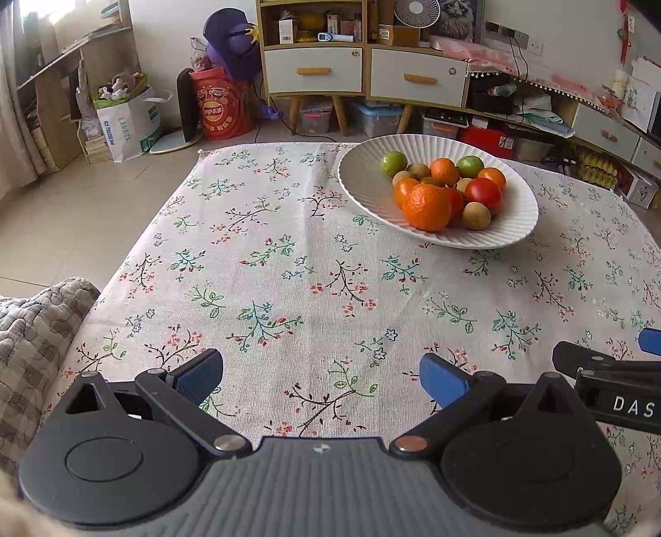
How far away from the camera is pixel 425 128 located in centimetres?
106.7

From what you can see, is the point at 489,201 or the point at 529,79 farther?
the point at 529,79

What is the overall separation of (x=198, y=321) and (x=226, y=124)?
118.6 cm

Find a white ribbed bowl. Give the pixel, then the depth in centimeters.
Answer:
[368,182], 29.3 centimeters

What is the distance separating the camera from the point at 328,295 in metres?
0.237

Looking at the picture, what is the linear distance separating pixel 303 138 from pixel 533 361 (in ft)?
3.812

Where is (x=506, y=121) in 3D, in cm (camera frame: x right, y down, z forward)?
(72.0, -62.7, 91.2)

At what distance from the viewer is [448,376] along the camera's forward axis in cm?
10.4

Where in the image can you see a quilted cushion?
(37,322)

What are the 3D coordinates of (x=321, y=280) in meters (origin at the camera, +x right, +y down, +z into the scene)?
(0.000, -0.002, 0.247)

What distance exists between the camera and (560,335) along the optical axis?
0.198 meters

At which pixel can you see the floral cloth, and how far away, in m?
(289,269), 0.256 m

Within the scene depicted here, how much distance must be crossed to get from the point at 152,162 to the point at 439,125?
1.218 metres

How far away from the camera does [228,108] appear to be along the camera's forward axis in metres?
1.090

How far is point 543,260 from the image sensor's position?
249 mm

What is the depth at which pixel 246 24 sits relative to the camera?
84.4cm

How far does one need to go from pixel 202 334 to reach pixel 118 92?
1.373 m

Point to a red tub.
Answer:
(221, 103)

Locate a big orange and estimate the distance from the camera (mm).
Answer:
(428, 207), 217 mm

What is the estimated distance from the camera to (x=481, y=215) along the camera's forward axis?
0.234 metres

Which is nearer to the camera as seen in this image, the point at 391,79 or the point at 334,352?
the point at 334,352
